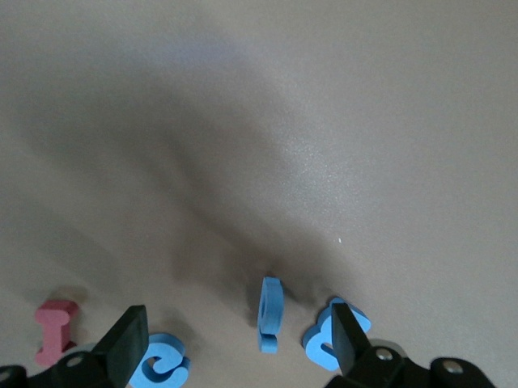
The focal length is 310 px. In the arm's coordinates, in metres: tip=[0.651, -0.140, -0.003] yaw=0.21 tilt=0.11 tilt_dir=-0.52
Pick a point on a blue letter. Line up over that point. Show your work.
Blue letter: at (269, 314)
Going straight down, the gripper lands at: (240, 307)
Error right in the picture ≈ 0.014 m
Error up in the picture ≈ 0.006 m (measured parallel to the ground, though from here the point appears below the landing spot)
Picture right, in the arm's axes = (cos(yaw), sin(yaw)) = (cos(0.21), sin(0.21)) = (0.978, 0.208)
Picture up, in the arm's axes = (-sin(yaw), cos(yaw)) = (-0.208, 0.978)
Move = error right × picture right + error up × picture up = 0.014 × (0.978, 0.208) + 0.006 × (-0.208, 0.978) = (0.012, 0.009) m
New position = tip + move = (0.651, -0.140) + (0.012, 0.009) = (0.663, -0.131) m
Distance to move = √(0.012² + 0.009²) = 0.015 m
Lined up to begin with (within 0.02 m)? 0.015 < 0.02, so yes
